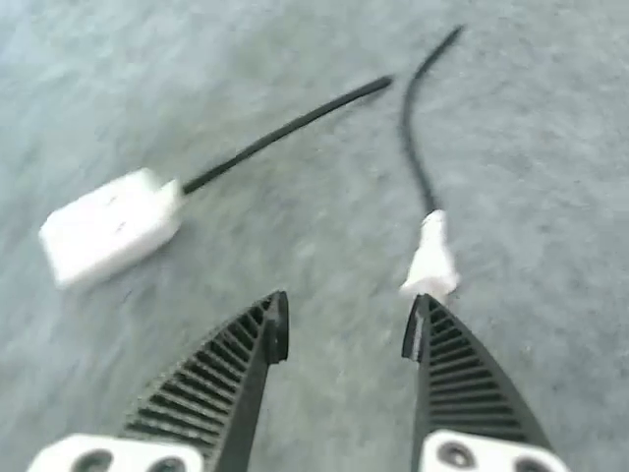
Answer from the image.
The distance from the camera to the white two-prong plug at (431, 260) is 19.7 cm.
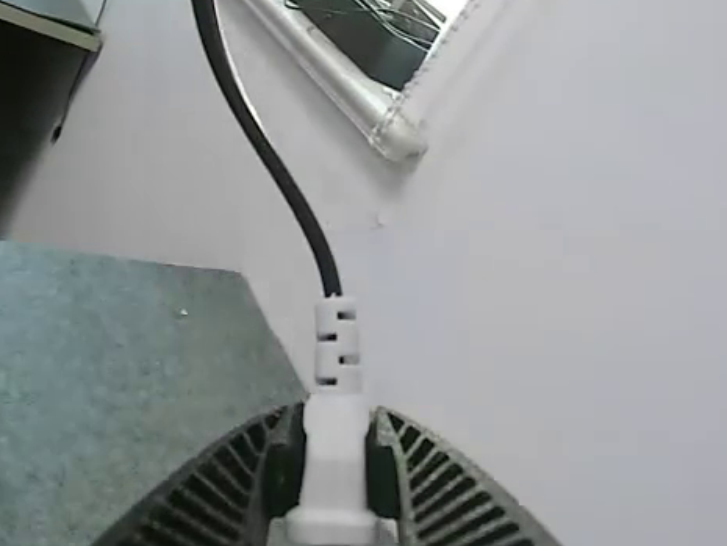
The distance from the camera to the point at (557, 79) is 56.1 cm.
